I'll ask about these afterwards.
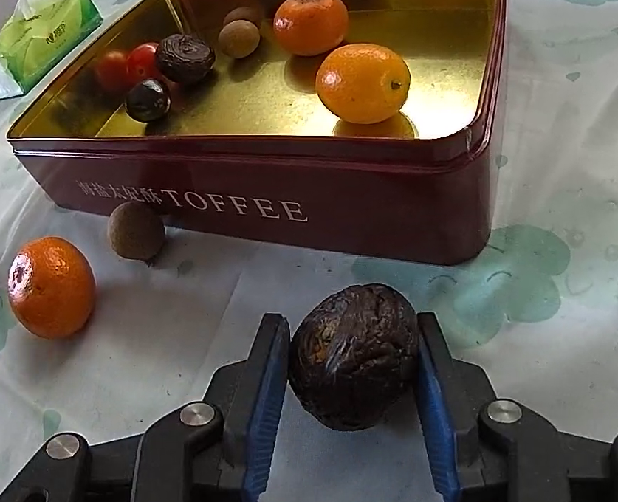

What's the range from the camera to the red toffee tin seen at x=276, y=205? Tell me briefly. Maybe 5.8 inches.
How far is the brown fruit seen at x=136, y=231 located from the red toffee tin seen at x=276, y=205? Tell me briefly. Best guess: 2.5 inches.
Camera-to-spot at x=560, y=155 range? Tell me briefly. Around 5.9 inches.
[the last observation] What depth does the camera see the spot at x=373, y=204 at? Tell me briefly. Approximately 5.1 inches.
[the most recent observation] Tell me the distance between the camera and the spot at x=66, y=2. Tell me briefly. Roughly 15.6 inches.
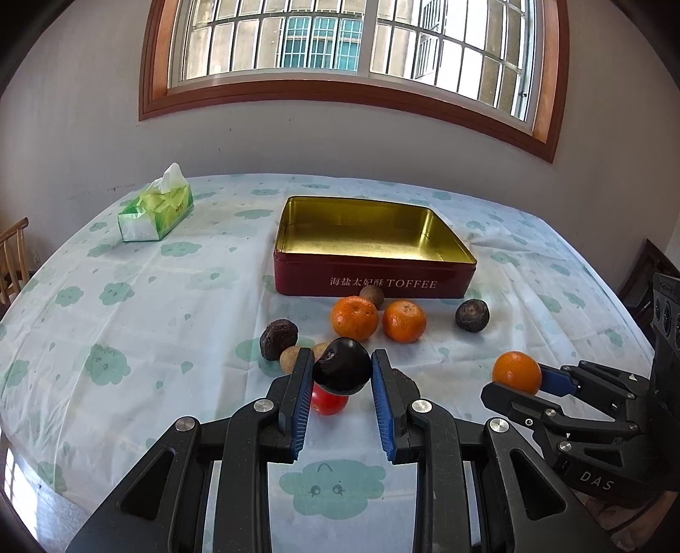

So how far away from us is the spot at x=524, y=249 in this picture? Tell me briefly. Somewhere near 18.3 inches.
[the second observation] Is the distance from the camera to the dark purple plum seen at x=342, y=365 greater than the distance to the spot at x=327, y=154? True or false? False
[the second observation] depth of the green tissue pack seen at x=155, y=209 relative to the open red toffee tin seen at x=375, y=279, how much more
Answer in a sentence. I'd say 2.0 inches.
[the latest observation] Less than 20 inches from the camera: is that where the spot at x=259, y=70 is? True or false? False
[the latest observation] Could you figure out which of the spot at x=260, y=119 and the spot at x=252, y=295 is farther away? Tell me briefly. The spot at x=260, y=119.
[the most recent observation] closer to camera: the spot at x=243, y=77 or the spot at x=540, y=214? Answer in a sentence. The spot at x=243, y=77 is the nearer one.
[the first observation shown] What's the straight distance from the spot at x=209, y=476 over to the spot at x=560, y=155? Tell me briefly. Approximately 6.2 inches.
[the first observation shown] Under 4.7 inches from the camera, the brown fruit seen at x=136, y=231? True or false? False
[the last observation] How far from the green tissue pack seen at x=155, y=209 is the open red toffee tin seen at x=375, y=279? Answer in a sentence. The distance is about 14.0 inches.
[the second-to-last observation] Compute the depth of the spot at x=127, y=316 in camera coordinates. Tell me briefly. Approximately 6.6 inches.
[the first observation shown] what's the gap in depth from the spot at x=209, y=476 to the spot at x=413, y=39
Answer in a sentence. Depth difference is 6.0 inches.
